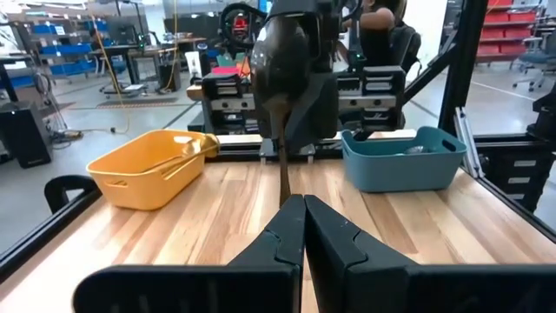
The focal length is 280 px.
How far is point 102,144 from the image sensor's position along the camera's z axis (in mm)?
3249

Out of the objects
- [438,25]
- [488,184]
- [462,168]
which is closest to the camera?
[488,184]

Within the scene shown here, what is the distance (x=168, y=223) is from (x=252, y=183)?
175 millimetres

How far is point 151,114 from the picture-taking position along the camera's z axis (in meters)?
4.278

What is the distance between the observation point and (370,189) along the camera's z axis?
19.87 inches

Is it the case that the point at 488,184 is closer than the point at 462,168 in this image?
Yes

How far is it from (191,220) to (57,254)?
0.623 feet

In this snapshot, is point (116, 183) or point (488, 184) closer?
point (116, 183)

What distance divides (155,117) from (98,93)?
2132 mm

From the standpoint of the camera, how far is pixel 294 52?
0.201 metres

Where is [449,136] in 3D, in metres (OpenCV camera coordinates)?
(0.327, -0.044, 0.538)

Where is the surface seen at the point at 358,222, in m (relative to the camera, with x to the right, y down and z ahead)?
(0.123, 0.099, 0.439)

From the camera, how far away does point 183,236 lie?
16.90 inches

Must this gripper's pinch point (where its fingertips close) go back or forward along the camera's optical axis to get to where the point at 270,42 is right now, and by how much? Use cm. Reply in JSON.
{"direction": "forward", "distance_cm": 9.0}

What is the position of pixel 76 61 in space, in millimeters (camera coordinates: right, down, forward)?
(-3589, -1713, 4896)

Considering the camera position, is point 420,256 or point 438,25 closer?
point 420,256

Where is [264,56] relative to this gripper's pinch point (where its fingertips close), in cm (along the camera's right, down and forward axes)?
(-2.1, -9.2, 8.9)

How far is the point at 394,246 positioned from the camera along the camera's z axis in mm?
385

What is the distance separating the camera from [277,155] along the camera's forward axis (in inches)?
25.15

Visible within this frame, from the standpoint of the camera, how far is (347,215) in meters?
0.457

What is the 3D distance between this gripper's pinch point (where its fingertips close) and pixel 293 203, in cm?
1.6

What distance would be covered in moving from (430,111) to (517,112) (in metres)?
0.958

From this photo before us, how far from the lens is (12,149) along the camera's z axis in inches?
108.62

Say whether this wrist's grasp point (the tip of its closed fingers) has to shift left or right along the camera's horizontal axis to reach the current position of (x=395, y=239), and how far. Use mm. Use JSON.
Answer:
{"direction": "right", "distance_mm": 154}

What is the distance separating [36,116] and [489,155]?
3.718 metres

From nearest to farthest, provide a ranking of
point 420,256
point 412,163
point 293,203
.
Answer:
point 293,203 < point 420,256 < point 412,163

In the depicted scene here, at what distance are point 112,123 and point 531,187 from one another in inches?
167.34
